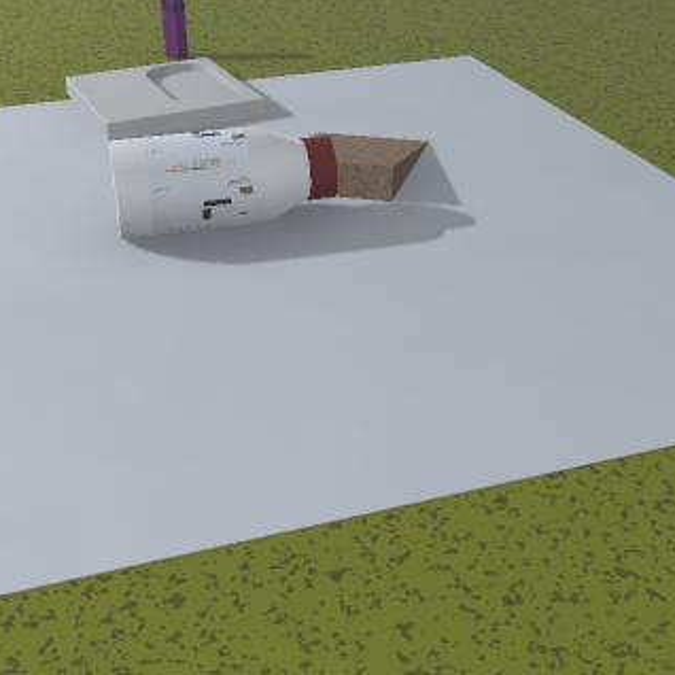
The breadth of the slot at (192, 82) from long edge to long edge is 1.8 inches.
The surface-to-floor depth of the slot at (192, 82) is 0.2 inches.
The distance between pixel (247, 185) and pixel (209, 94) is 8.4 inches.
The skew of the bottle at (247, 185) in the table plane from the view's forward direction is 77 deg.
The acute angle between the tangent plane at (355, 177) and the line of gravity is 0 deg.
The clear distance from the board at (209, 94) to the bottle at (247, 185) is 4.4 inches.
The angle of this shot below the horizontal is 30 deg.
